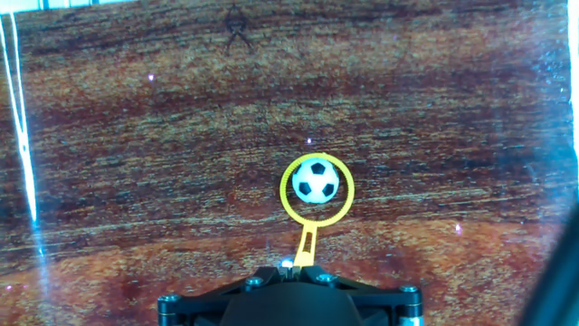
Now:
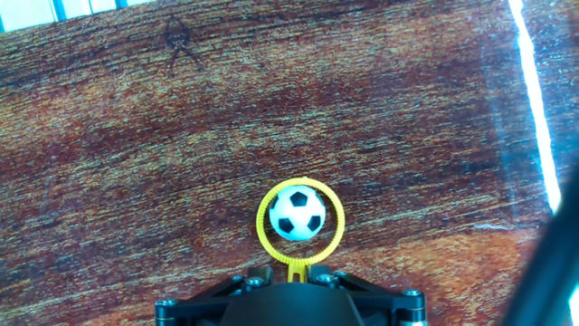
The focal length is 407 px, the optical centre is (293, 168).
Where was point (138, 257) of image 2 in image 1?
[182, 200]
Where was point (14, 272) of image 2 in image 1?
[82, 198]
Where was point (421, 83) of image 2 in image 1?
[435, 86]
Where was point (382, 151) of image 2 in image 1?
[394, 140]
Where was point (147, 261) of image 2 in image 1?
[188, 204]
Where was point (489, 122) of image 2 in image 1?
[491, 127]
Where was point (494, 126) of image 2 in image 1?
[494, 130]
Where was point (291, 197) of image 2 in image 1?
[312, 167]
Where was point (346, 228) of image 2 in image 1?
[355, 201]
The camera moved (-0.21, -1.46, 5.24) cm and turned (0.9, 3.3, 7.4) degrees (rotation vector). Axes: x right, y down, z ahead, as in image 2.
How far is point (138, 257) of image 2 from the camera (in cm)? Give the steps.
Match in image 1: (182, 200)
Lens distortion: small
With the camera's turn undone = (182, 200) rotated by (-0.9, -3.3, -7.4) degrees = (162, 223)
Disparity in y = 223 - 257 = -34 px
Pixels from centre = 223 - 168 = 55 px
Depth = (focal length * move down - pixels from centre * move ahead) / disparity = (407 * (-1.46) - 55 * 5.24) / (-34) = (-594.22 - 288.2) / (-34) = -882.42 / (-34) = 26.0 cm
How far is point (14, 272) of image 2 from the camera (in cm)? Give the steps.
Match in image 1: (82, 198)
Lens distortion: small
With the camera's turn undone = (82, 198) rotated by (-0.9, -3.3, -7.4) degrees = (57, 235)
Disparity in x = 57 - 14 = 43 px
Pixels from centre = 57 - 293 = -236 px
Depth = (focal length * move right - pixels from centre * move ahead) / disparity = (407 * (-0.21) - (-236) * 5.24) / 43 = (-85.47 - (-1236.64)) / 43 = 1151.17 / 43 = 26.8 cm
